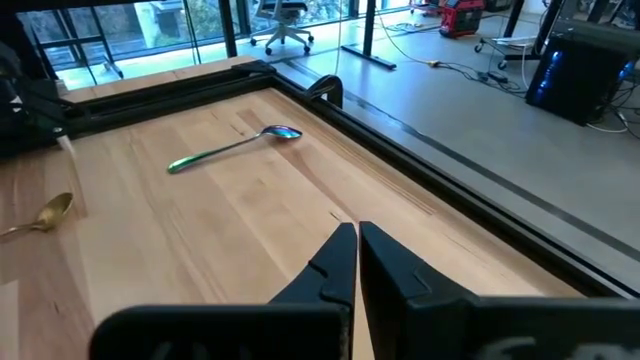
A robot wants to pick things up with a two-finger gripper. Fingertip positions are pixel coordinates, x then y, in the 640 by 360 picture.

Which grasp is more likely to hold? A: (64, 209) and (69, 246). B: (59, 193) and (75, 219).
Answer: B

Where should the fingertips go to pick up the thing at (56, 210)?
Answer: [[66, 190], [72, 222]]

